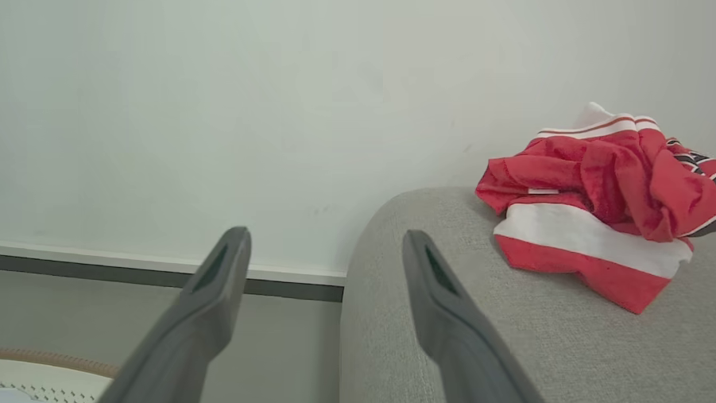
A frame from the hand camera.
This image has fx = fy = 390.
Hey, how wide's the clothing at pixel 599,204?
Options: 4.7 centimetres | 19.1 centimetres | 9.5 centimetres | 38.2 centimetres
Answer: 19.1 centimetres
Which one is more in the foreground, the seat at pixel 657,375 or the clothing at pixel 599,204?
Options: the clothing | the seat
Answer: the seat
